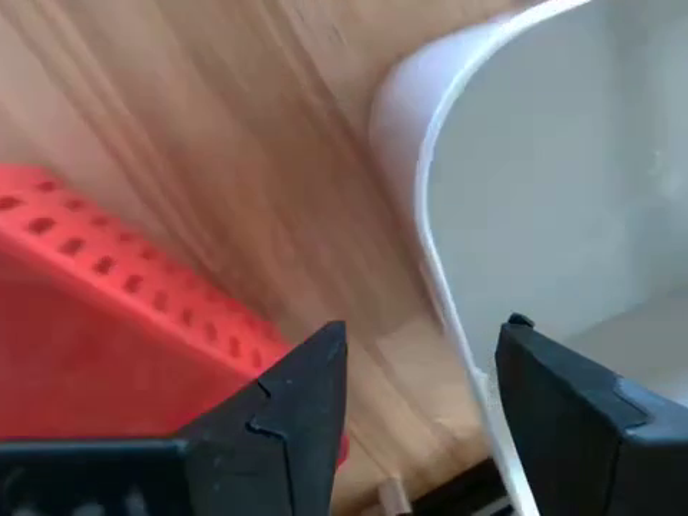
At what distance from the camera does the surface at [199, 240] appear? 15.1 centimeters
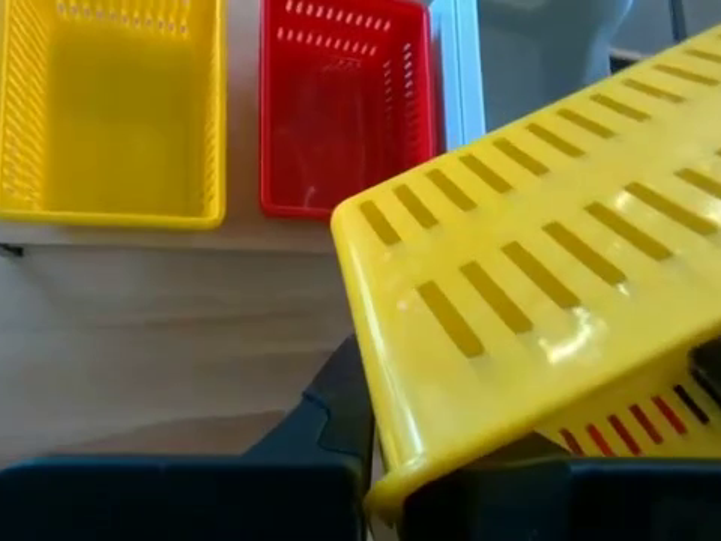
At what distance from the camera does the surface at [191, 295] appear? 35.3 centimeters
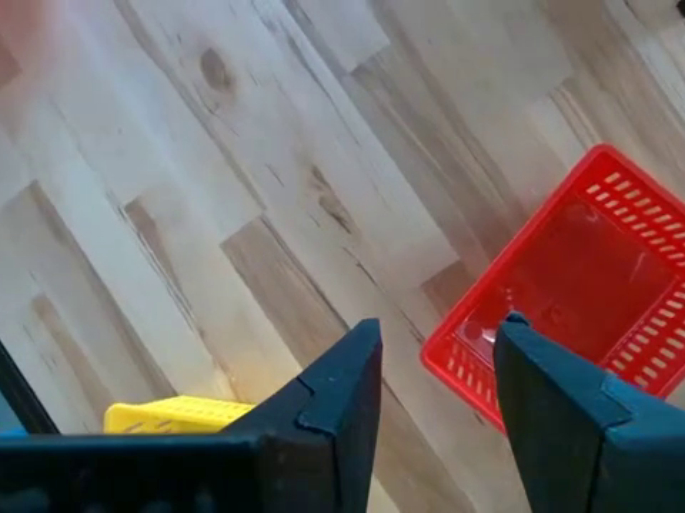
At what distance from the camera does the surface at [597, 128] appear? 28.1 centimeters
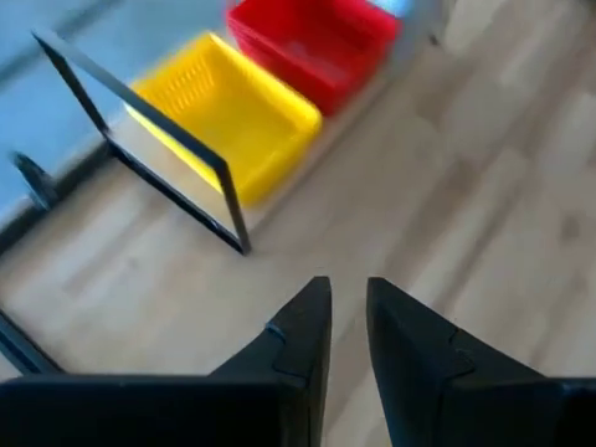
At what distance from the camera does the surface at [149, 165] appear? 43.5 centimeters
